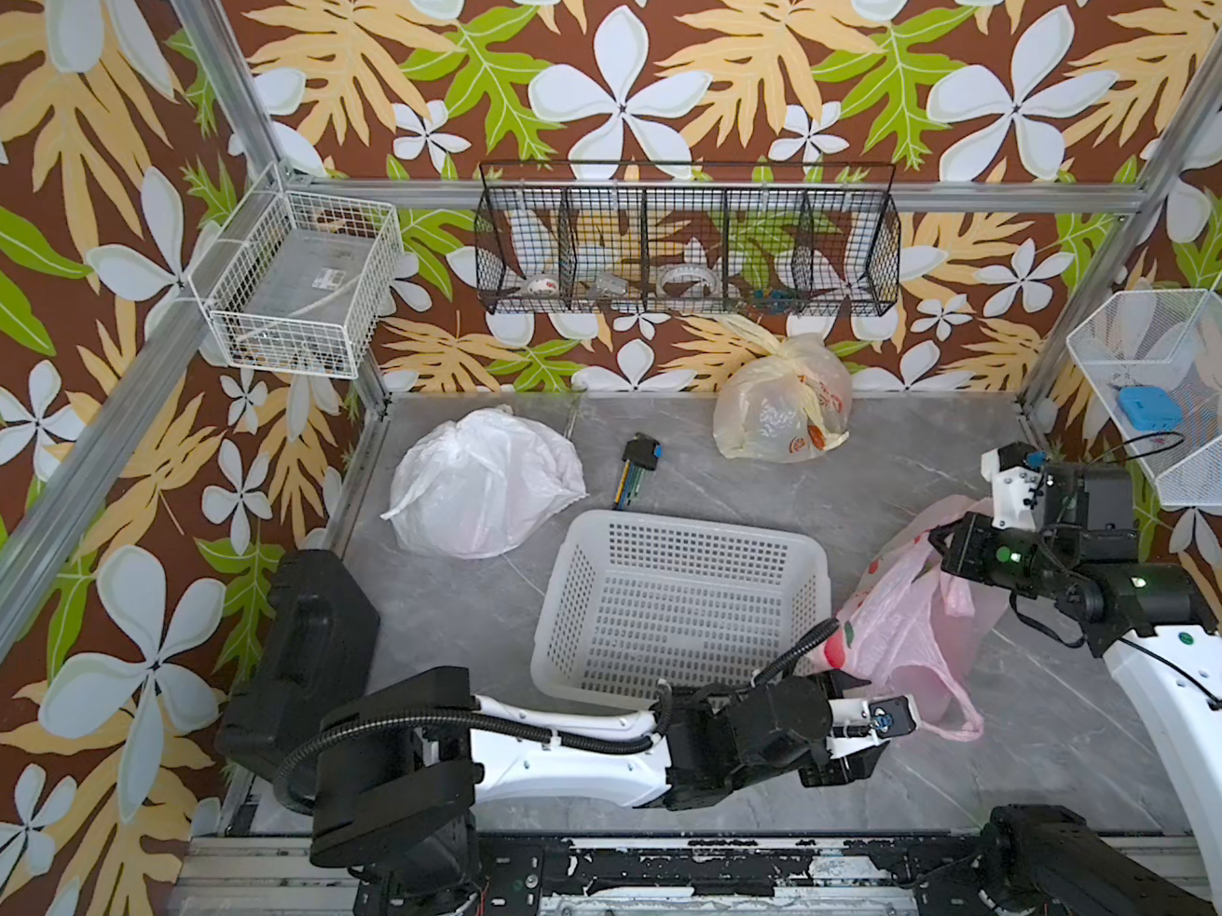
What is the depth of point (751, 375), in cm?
108.9
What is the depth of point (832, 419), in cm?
112.2
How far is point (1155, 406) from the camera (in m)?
0.86
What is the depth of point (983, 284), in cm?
109.2
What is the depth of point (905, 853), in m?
0.78
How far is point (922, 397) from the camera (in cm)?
125.5
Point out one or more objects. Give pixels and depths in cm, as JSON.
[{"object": "small black connector with wires", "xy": [640, 456], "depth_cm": 112.4}, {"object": "aluminium frame post", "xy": [1105, 280], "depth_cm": 104.8}, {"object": "white plastic bag", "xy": [517, 477], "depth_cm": 96.6}, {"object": "blue object in basket", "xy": [1149, 407], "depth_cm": 84.7}, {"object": "yellow orange-print plastic bag", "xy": [789, 404], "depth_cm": 106.8}, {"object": "black base rail", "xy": [946, 873], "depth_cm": 74.8}]
